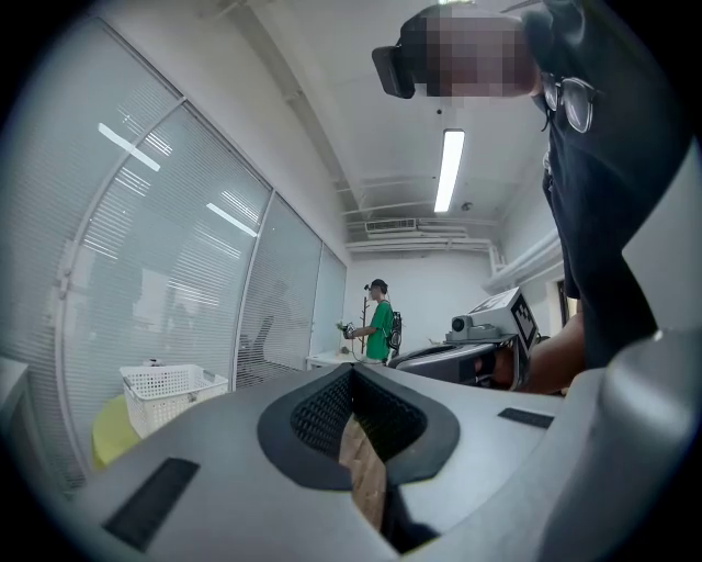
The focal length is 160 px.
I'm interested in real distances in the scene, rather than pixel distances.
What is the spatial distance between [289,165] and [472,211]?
3027 mm

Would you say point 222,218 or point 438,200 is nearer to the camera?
point 222,218

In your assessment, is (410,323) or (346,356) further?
(410,323)

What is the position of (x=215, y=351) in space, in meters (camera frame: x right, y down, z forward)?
(-0.901, 0.466, 0.877)

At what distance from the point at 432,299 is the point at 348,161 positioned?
261.9cm

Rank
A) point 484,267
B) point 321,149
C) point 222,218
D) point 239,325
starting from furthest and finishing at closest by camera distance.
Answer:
1. point 484,267
2. point 321,149
3. point 239,325
4. point 222,218

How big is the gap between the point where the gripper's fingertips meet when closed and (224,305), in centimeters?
123.2

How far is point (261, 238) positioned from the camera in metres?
1.277

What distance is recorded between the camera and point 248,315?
115.0 centimetres

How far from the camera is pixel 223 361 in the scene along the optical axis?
0.919 meters

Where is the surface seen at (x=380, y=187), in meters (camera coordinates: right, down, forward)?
(0.482, -1.559, 2.473)

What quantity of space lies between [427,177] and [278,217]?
2.206 m

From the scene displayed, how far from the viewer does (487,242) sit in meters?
2.382

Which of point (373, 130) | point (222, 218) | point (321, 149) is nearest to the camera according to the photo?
point (222, 218)

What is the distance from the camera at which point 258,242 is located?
123.8cm

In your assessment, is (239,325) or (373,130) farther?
(373,130)

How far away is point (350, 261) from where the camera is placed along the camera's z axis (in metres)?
3.385

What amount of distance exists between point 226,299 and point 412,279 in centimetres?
288.2

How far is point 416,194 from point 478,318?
2.942 metres

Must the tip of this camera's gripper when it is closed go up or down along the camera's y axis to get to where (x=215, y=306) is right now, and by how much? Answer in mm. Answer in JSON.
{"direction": "down", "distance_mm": 109}

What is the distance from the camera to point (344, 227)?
310.0 centimetres

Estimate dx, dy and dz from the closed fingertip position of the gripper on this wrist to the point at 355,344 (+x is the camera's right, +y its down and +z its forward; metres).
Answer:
(0.086, 1.052, 2.729)

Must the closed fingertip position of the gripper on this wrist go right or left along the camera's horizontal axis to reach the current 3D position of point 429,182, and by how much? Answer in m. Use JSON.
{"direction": "right", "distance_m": 1.224}

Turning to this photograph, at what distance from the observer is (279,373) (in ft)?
4.637

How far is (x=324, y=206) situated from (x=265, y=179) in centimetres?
115.8

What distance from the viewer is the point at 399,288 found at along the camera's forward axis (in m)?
3.020

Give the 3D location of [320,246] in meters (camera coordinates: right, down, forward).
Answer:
(-0.414, -0.497, 2.249)
